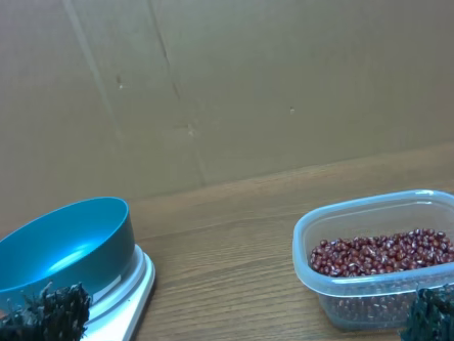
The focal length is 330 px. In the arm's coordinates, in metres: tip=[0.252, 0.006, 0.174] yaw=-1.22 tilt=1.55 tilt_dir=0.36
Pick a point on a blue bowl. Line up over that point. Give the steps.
Blue bowl: at (71, 249)
Spot straight below the gripper: below the image
Gap right in the image ≈ -0.276 m
Gap up in the image ≈ 0.281 m
Image right, in the arm's axes = (cos(yaw), sin(yaw)) = (cos(-1.22), sin(-1.22)) = (0.344, -0.939)
Image up, in the arm's axes = (-sin(yaw), cos(yaw)) = (0.939, 0.344)
Move = gap right · image right + gap up · image up = -0.276 · (0.344, -0.939) + 0.281 · (0.939, 0.344) = (0.169, 0.356) m
Target = tip + move = (0.252, 0.006) + (0.169, 0.356) = (0.421, 0.362) m
Length of the move = √(0.169² + 0.356²) = 0.394 m
Lined up to begin with (within 0.02 m)? 0.394 ≥ 0.02, so no
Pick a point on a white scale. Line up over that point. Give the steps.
White scale: at (121, 300)
Spot straight below the gripper: below the image
Gap right in the image ≈ -0.183 m
Gap up in the image ≈ 0.196 m
Image right, in the arm's axes = (cos(yaw), sin(yaw)) = (cos(-1.22), sin(-1.22)) = (0.344, -0.939)
Image up, in the arm's axes = (-sin(yaw), cos(yaw)) = (0.939, 0.344)
Move = gap right · image right + gap up · image up = -0.183 · (0.344, -0.939) + 0.196 · (0.939, 0.344) = (0.121, 0.239) m
Target = tip + move = (0.252, 0.006) + (0.121, 0.239) = (0.373, 0.245) m
Length of the move = √(0.121² + 0.239²) = 0.268 m
Lined up to begin with (within 0.02 m)? 0.268 ≥ 0.02, so no
